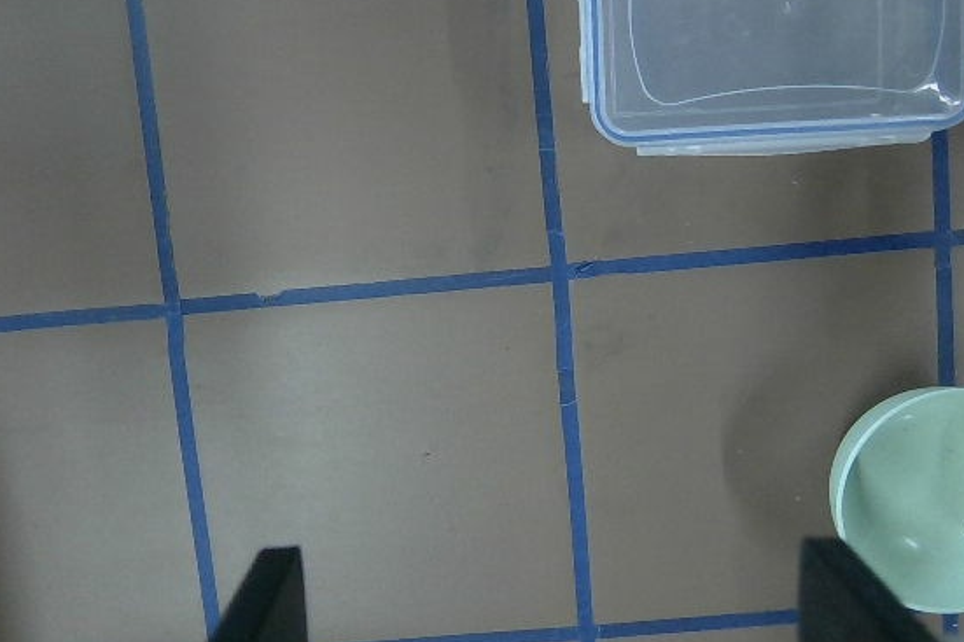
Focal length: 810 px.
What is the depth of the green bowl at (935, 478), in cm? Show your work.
Real size ≈ 13.1 cm
Edge pixels: (936, 389), (936, 611)
Size in the image = 611 − 389 = 222 px
Distance from the camera = focal length × real size ÷ size in the image = 810 × 13.1 ÷ 222 = 47.8 cm
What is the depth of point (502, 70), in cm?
49.2
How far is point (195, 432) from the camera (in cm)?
52.1
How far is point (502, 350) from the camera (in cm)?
51.2
